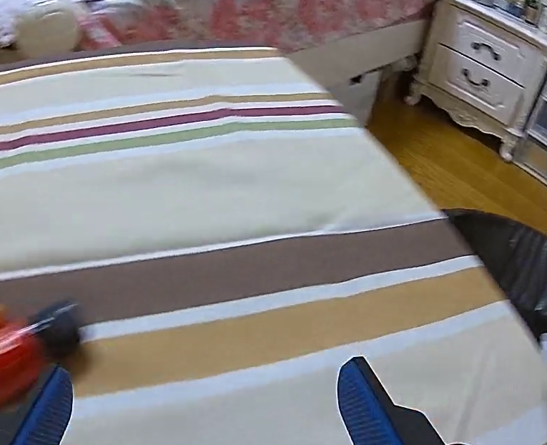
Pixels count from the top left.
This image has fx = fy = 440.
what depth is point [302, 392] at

15.7 cm

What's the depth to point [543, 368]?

18.2 cm

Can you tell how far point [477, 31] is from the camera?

152.9 cm

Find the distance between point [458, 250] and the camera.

23.2 cm

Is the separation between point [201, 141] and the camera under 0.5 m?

Yep

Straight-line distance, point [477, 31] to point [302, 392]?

181.4 cm

